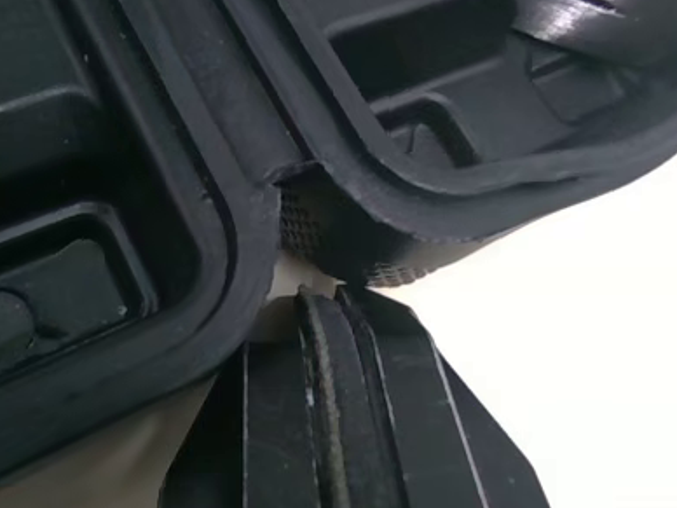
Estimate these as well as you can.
<question>What's the depth to point (x=248, y=234) (centimetres)? Format: JSON</question>
<answer>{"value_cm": 7.3}</answer>
<question>What depth does the camera see point (x=201, y=140) at (centimetres)? Format: JSON</question>
<answer>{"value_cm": 7.6}</answer>
<question>Length of the straight line joining point (x=248, y=234) and point (x=501, y=56) (centimetres)? Format: JSON</question>
<answer>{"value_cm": 6.1}</answer>
<question>is point (x=501, y=56) behind point (x=424, y=400) depth-wise
Format: JSON</question>
<answer>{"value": true}</answer>
<question>Please estimate how far point (x=316, y=446) lies from point (x=424, y=400). (in centimetres) Format: JSON</question>
<answer>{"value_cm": 1.2}</answer>
<question>Compute the depth of point (x=79, y=82) in camera coordinates. (in centimetres) Format: JSON</question>
<answer>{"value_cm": 8.0}</answer>
<question>What's the depth to point (x=325, y=374) (centimetres)? Format: JSON</question>
<answer>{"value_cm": 7.0}</answer>
<question>Could you estimate how far point (x=316, y=446) is from the camera (centimetres)? Format: JSON</question>
<answer>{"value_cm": 6.4}</answer>
